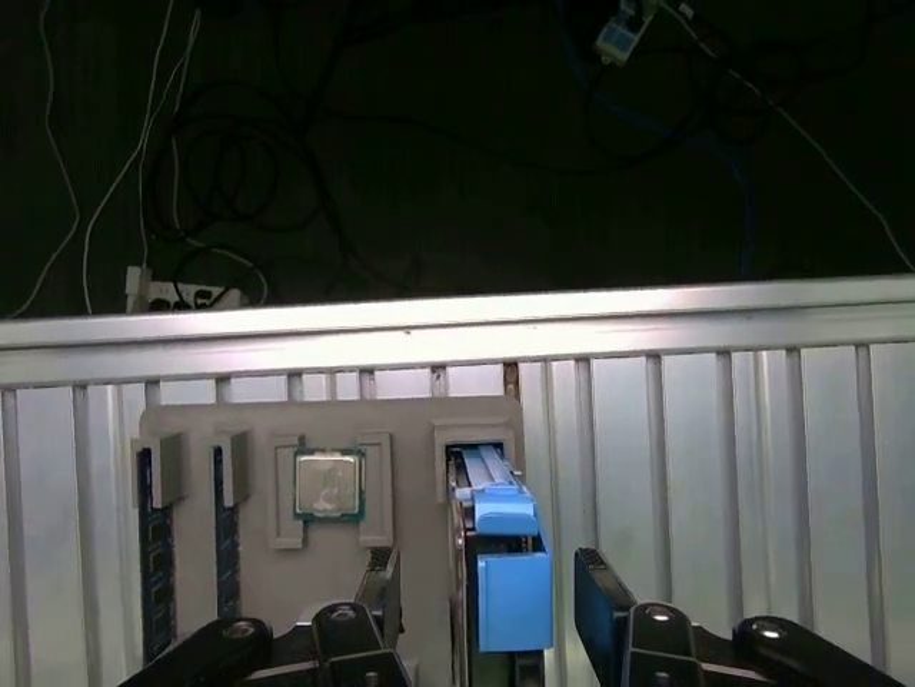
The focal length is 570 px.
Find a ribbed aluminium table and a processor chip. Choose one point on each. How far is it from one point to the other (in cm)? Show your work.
Ribbed aluminium table: at (715, 431), depth ≈ 31.5 cm
Processor chip: at (330, 485), depth ≈ 29.2 cm
Gap in the image plane ≈ 21.1 cm
Depth gap = 31.5 - 29.2 = 2.3 cm
Straight-line distance = √(gap in the image plane² + depth gap²) = √(21.1² + 2.3²) = 21.2 cm
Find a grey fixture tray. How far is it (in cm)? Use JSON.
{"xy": [416, 431], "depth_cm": 30.6}
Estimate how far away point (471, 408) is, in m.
0.31
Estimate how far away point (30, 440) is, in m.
0.31
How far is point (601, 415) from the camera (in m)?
0.32
